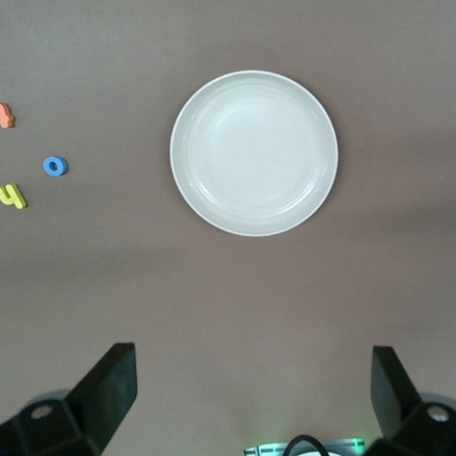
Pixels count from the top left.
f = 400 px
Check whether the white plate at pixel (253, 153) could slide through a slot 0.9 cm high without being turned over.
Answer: No.
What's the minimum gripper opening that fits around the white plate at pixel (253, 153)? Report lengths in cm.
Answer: 19.7
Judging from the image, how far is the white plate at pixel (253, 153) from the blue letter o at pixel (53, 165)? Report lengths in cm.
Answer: 25.7
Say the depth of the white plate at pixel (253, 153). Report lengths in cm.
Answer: 49.1
